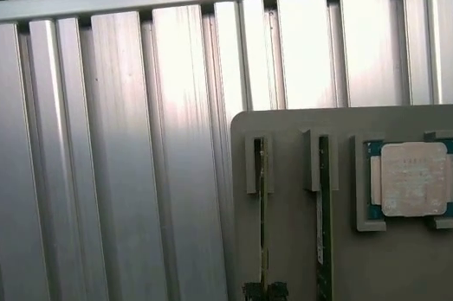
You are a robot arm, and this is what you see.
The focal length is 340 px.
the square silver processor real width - 0.04 m.
